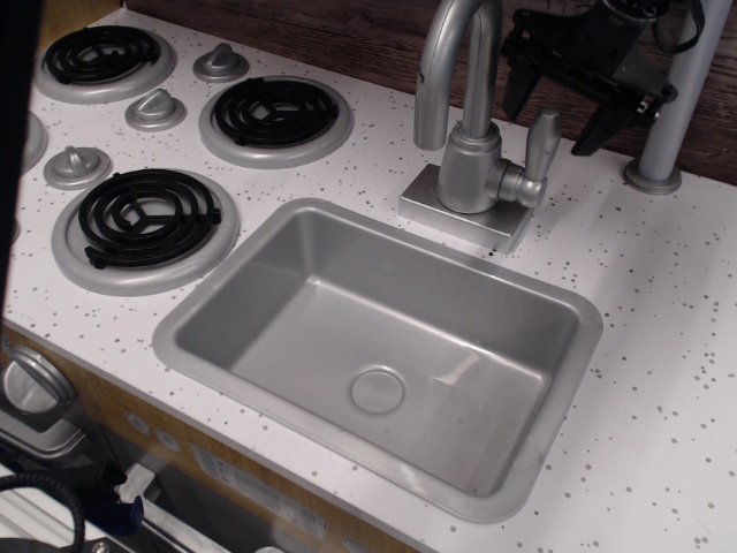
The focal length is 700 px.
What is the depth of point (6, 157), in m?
0.127
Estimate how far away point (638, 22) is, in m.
0.355
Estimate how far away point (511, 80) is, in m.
0.426
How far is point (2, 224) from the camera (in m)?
0.133
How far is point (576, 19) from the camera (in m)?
0.411
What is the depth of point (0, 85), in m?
0.120
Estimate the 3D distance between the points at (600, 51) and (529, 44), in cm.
4.4
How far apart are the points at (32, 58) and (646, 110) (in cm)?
37.1
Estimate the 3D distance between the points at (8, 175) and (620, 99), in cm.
36.7
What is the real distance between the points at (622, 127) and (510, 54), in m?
0.080
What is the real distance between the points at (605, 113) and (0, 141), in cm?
36.9
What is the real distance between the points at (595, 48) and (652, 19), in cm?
3.7
